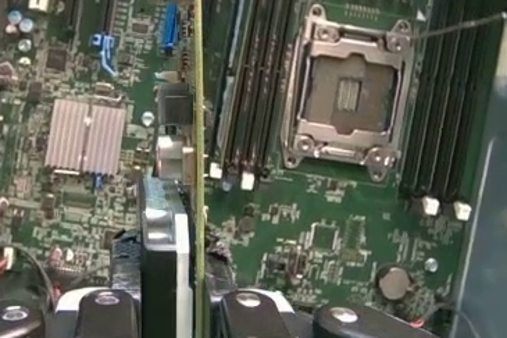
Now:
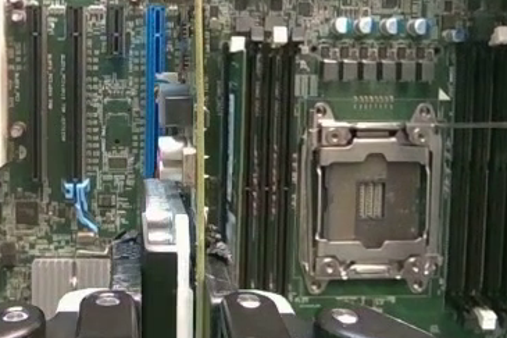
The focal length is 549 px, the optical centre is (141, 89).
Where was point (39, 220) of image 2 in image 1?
[66, 67]
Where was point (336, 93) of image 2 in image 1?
out of view
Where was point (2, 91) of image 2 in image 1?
out of view
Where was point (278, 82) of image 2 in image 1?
out of view
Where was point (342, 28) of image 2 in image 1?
out of view
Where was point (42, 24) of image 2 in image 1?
out of view
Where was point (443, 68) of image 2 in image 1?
out of view
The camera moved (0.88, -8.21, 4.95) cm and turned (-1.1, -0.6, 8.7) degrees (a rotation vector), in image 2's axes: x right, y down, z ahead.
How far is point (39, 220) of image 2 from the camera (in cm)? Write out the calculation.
In image 1: (66, 67)
Lens distortion: small
Without the rotation = (66, 67) rotated by (1.1, 0.6, -8.7) degrees = (69, 68)
Shift in y = 68 - 220 = -152 px
Pixels from centre = 68 - 89 = -21 px
Depth = (focal length * move down - pixels from centre * move ahead) / shift = (549 * (-8.21) - (-21) * 4.95) / (-152) = (-4507.29 - (-103.95)) / (-152) = -4403.34 / (-152) = 29.0 cm
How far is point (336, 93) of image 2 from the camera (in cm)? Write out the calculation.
In image 1: out of view, so can't triangulate
Depth ~ 28.7 cm
